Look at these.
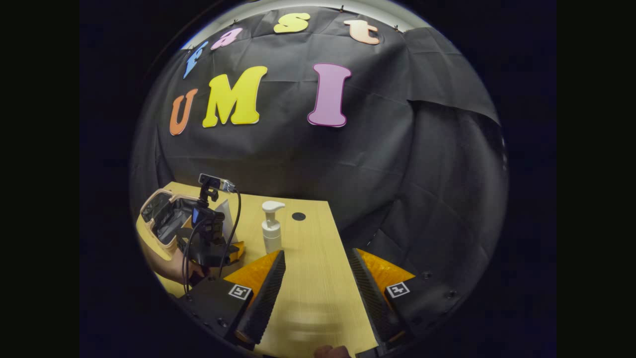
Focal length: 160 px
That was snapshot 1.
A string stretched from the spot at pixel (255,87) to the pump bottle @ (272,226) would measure 62.3 cm.
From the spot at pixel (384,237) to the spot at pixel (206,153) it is 116.5 cm.
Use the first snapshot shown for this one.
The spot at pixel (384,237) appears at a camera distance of 90.5 cm.
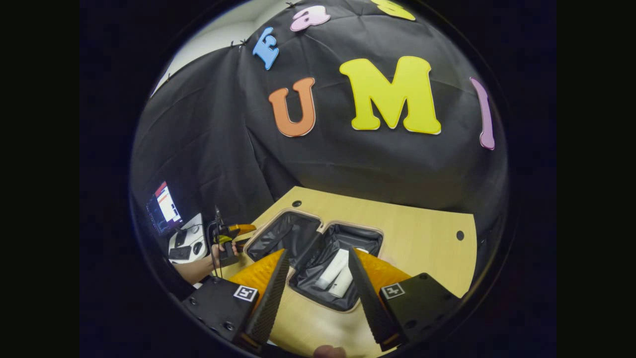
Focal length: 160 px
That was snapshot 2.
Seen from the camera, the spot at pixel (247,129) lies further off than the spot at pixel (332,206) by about 18.7 cm.
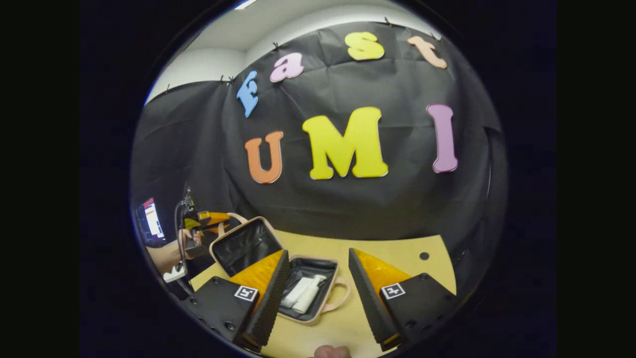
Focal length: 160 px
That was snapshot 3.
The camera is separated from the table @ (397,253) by 56.3 cm.
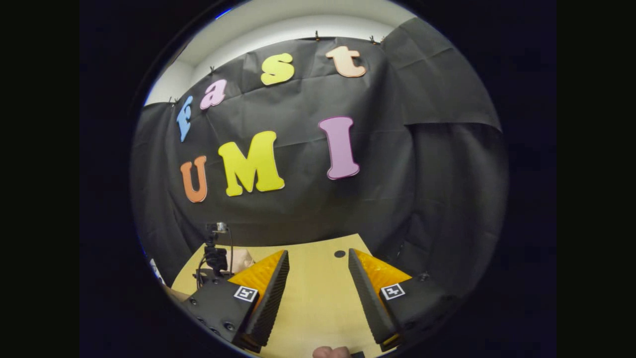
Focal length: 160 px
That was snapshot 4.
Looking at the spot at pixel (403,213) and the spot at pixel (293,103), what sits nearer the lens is the spot at pixel (293,103).
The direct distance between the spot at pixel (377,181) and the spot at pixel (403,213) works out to 30.7 cm.
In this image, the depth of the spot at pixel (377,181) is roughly 78.4 cm.
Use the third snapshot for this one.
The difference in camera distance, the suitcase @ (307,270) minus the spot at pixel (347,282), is 10.1 cm.
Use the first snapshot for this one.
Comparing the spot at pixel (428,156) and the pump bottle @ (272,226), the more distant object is the spot at pixel (428,156).
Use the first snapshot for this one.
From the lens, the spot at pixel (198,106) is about 51.9 cm away.
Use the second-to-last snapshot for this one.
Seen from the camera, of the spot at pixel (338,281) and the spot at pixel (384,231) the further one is the spot at pixel (384,231).
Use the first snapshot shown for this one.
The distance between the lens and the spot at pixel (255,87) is 51.6 cm.
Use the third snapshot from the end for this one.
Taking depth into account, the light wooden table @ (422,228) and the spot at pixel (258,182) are 99.0 cm apart.
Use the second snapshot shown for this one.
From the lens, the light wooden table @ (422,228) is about 47.1 cm away.
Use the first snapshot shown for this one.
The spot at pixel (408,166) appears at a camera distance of 76.6 cm.
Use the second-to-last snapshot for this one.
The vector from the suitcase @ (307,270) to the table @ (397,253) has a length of 39.7 cm.
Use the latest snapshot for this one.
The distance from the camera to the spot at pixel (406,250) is 92.6 cm.
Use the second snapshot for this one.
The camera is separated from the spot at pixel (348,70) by 44.9 cm.
